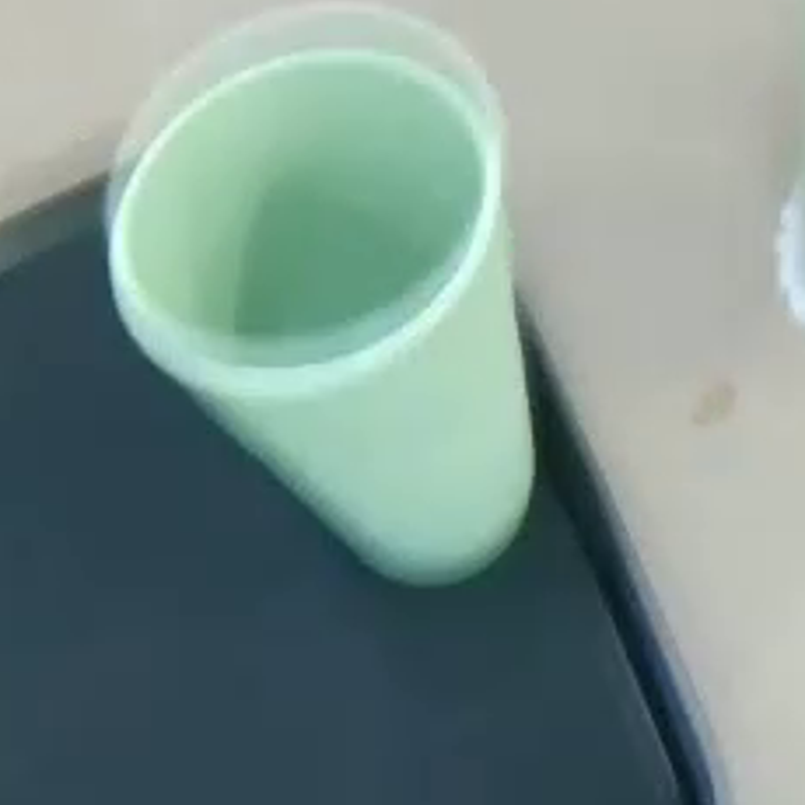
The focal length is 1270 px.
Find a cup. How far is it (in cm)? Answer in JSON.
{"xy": [309, 232], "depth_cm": 32.9}
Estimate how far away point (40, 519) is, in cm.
43.4
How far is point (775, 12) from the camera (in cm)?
44.3
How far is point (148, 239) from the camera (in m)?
0.279
